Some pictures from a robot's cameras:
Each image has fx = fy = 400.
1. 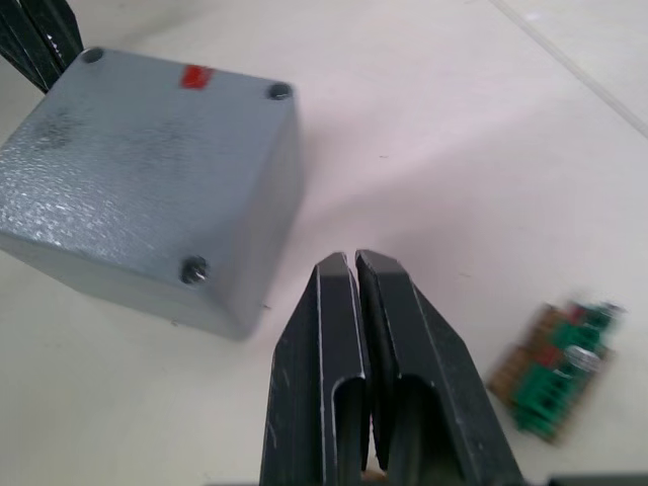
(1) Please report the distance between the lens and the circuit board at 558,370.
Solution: 13.0 centimeters.
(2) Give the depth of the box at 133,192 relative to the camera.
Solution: 11.3 centimeters.
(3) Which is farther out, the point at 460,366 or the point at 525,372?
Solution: The point at 525,372.
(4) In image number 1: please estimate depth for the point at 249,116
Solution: 12.6 centimeters.
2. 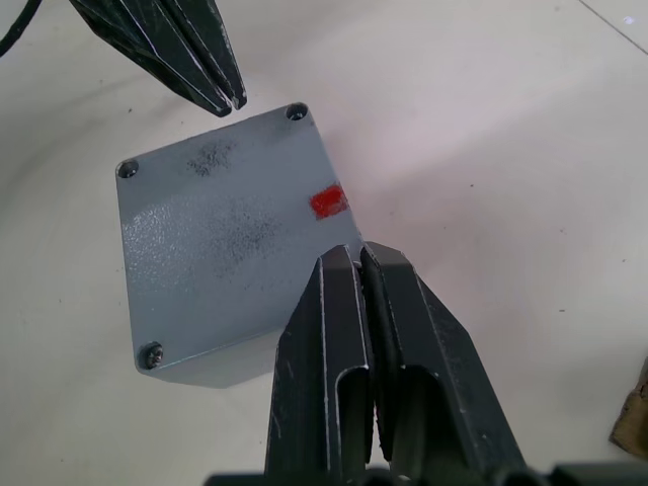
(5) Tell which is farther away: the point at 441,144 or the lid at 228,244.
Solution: The point at 441,144.
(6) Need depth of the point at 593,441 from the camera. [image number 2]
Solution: 13.3 centimeters.
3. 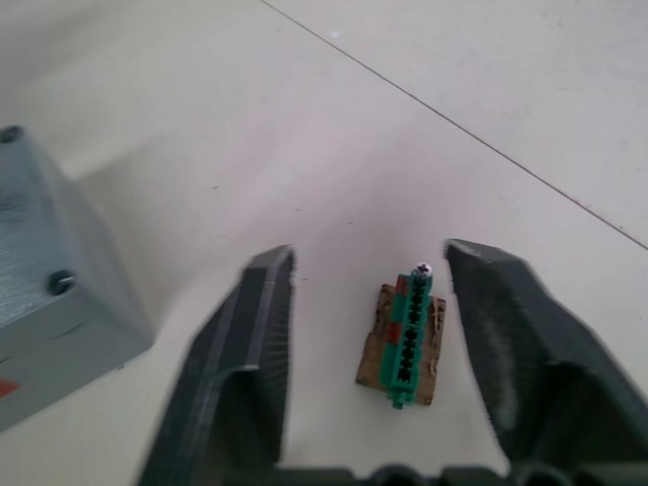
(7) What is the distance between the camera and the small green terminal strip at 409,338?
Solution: 13.7 centimeters.
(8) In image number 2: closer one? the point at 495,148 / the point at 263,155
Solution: The point at 263,155.
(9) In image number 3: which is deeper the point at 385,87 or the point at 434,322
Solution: The point at 385,87.
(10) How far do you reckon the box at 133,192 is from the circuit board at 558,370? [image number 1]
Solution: 14.5 centimeters.
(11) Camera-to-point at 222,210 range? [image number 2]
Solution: 12.1 centimeters.
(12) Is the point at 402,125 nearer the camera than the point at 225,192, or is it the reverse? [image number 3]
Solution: The point at 225,192.
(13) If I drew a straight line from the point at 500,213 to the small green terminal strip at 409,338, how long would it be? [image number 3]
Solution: 8.3 centimeters.
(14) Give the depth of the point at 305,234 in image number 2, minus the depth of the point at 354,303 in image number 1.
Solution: 4.3 centimeters.
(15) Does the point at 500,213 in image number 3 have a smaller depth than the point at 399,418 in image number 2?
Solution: No.
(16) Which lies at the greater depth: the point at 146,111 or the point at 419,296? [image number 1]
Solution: The point at 146,111.
